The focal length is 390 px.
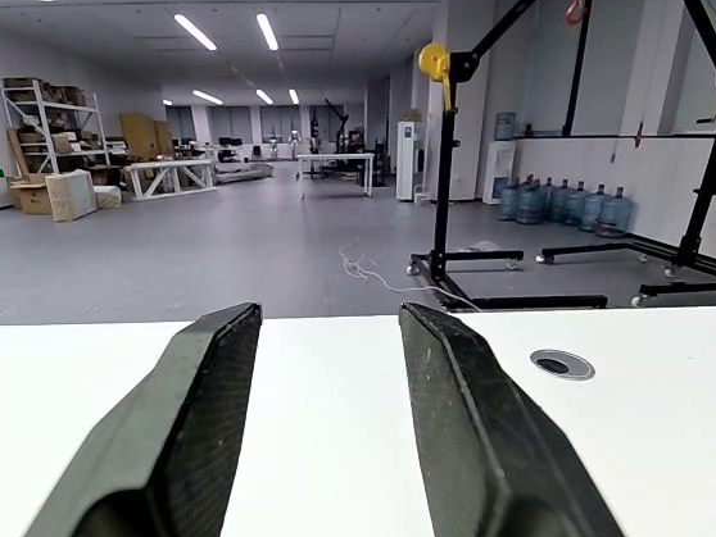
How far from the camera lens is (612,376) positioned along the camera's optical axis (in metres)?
0.35

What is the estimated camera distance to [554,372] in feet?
1.17

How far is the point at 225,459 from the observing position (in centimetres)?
7.1

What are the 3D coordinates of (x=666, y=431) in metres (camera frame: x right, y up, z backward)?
(0.224, -0.119, -0.291)

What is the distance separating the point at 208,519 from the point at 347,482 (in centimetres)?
20.4

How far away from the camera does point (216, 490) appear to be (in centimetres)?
6.6

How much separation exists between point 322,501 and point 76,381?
0.26m

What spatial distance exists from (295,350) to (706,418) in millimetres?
336

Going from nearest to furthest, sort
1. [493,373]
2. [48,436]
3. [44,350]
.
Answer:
[493,373] → [48,436] → [44,350]

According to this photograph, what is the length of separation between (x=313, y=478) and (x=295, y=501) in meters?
0.02

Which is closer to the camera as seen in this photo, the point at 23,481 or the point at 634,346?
the point at 23,481

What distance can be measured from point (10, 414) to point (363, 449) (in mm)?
284

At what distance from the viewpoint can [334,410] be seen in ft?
0.99

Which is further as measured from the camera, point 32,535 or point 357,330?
point 357,330

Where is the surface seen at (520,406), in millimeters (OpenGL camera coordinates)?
(25, -21, -61)

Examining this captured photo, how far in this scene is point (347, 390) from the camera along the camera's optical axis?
1.071 ft

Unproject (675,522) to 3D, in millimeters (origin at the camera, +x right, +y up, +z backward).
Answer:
(180, -144, -223)

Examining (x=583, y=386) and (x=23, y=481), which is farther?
(x=583, y=386)

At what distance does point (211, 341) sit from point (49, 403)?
13.62 inches

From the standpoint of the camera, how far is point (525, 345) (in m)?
0.39

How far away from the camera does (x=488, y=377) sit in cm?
6.5

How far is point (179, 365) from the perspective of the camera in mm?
63

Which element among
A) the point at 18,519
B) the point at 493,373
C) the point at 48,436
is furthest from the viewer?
the point at 48,436
